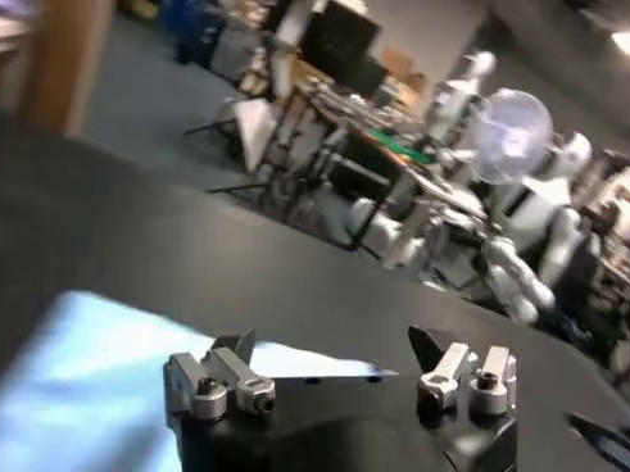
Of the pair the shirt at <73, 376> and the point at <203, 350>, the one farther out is the point at <203, 350>.
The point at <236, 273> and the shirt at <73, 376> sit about 0.20 m from each other.
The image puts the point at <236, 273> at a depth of 0.44 m.
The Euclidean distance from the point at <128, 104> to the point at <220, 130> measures 0.75 m.
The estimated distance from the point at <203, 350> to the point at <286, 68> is 3.55 m.
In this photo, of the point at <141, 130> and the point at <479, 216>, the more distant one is the point at <141, 130>.
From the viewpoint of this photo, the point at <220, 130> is 3.60 m away.
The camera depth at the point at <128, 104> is 3.12 m.
